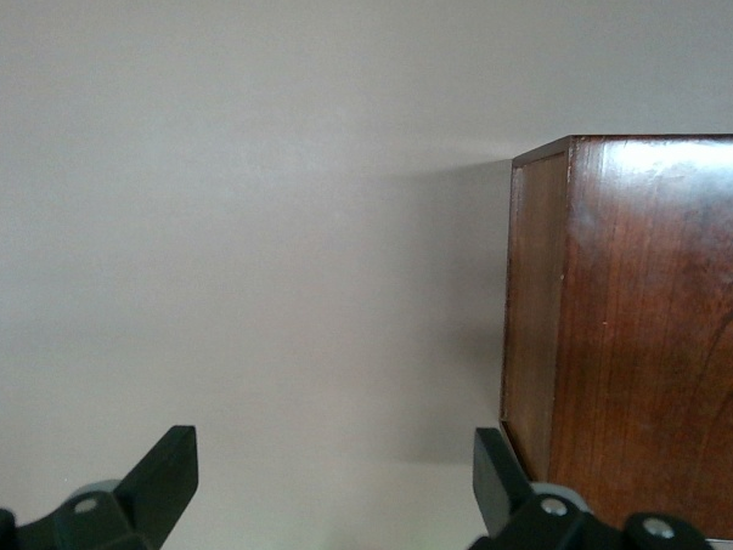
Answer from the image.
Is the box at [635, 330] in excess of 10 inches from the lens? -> yes
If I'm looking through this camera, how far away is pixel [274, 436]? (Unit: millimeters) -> 659 millimeters or so.
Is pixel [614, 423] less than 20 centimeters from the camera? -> no
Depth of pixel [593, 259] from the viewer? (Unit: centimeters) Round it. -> Close to 38 centimeters.
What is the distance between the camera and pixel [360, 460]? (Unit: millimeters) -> About 654 millimeters.
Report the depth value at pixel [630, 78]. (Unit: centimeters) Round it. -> Roughly 55 centimeters.
